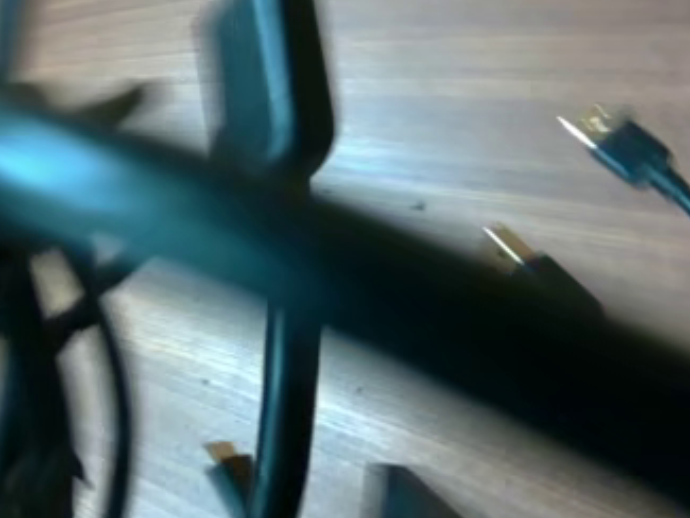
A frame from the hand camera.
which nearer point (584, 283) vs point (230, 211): point (230, 211)
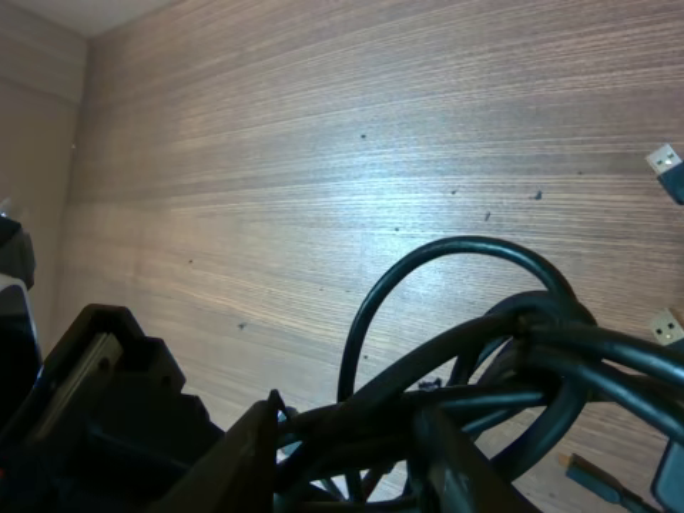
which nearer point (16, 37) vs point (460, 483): point (460, 483)
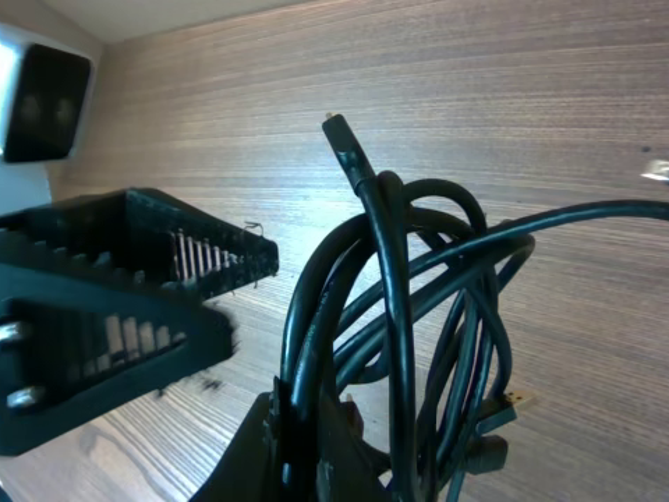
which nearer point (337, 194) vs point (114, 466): point (337, 194)
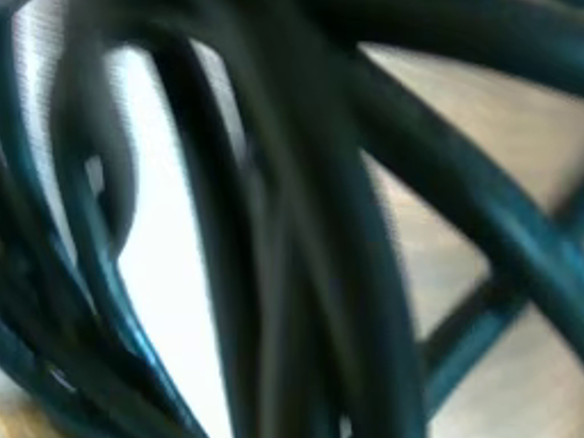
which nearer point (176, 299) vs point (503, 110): point (176, 299)
